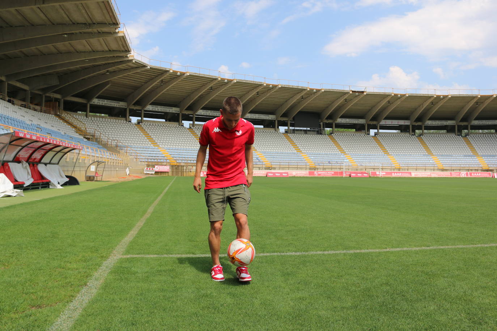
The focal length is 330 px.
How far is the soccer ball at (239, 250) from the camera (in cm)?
341.2
